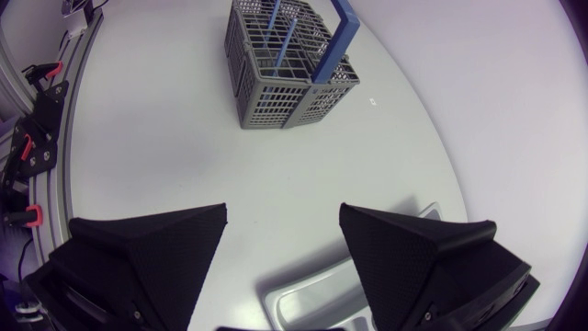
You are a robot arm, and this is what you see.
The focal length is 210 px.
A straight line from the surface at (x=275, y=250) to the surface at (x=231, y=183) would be 4 in long.
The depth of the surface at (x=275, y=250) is 10 in.
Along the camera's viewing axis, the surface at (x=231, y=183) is 11 in out.
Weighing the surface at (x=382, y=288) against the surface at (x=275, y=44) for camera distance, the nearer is the surface at (x=382, y=288).
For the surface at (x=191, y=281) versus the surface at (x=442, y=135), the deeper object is the surface at (x=442, y=135).
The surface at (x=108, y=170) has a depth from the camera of 8 in.
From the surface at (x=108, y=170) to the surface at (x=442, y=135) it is 32 in.
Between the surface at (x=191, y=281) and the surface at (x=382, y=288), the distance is 3 in.
